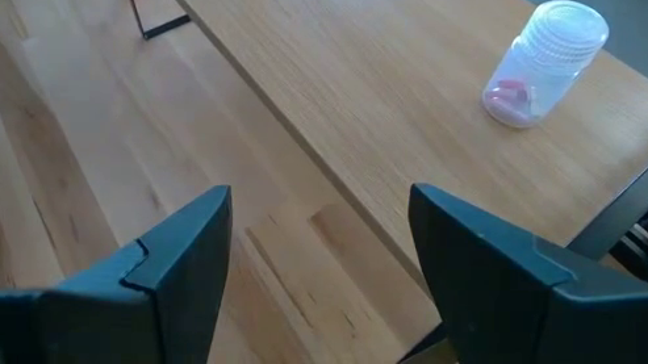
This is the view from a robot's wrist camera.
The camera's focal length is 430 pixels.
- Does the white cap at 565,30 measure wider than 1.3 cm across? Write 1 for yes and 0 for no.
= 1
- Estimate the distance from the camera to the white cap at 565,30. Answer in centimeters. Number only.
= 19.2
